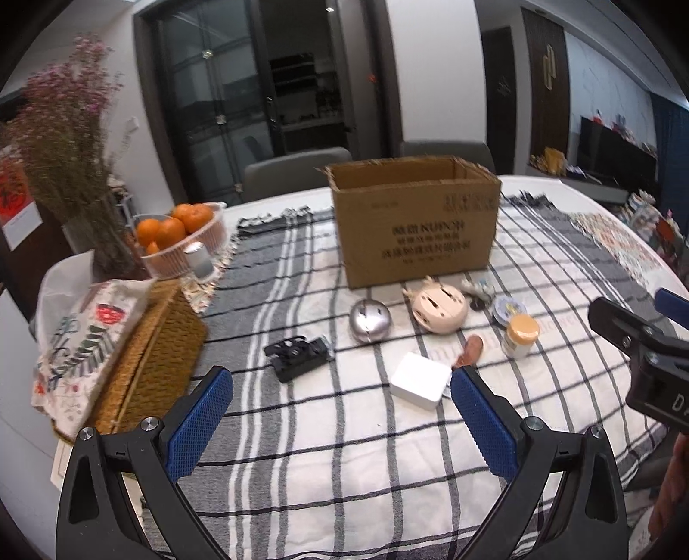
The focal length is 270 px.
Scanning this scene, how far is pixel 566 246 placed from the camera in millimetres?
408

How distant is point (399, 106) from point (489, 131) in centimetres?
247.2

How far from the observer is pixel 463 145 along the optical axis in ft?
2.519

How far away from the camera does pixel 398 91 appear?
1178 mm

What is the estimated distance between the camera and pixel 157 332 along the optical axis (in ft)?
0.805

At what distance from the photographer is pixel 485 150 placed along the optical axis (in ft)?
2.517

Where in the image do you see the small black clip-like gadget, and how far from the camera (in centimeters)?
(298,352), 28.4 centimeters

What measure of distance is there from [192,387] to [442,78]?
1.810m

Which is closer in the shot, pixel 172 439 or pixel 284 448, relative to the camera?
pixel 172 439

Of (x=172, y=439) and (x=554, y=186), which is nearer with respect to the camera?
(x=172, y=439)

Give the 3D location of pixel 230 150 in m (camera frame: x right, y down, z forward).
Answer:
(-0.723, -0.928, 1.439)

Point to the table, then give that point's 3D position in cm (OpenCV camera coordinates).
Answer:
[345, 474], at (0.3, 16.5, 20.1)

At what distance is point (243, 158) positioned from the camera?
149.0 centimetres

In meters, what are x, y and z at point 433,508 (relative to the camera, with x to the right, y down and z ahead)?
(0.080, 0.185, 0.162)

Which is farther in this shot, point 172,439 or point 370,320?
point 370,320

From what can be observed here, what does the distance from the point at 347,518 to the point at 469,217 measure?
0.373 meters

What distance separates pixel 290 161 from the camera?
0.755m

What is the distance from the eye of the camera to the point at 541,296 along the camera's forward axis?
32.4 cm

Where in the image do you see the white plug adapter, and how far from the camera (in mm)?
[418,381], 243 mm

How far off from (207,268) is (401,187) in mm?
378
